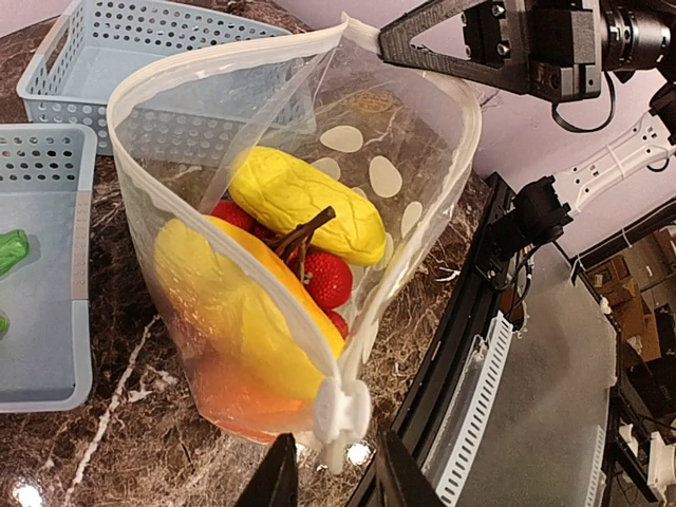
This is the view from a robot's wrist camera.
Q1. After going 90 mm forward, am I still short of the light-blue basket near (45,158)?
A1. yes

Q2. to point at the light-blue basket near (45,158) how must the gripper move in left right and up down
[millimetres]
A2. left by 243; up by 67

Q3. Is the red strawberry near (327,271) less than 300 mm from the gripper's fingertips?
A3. yes

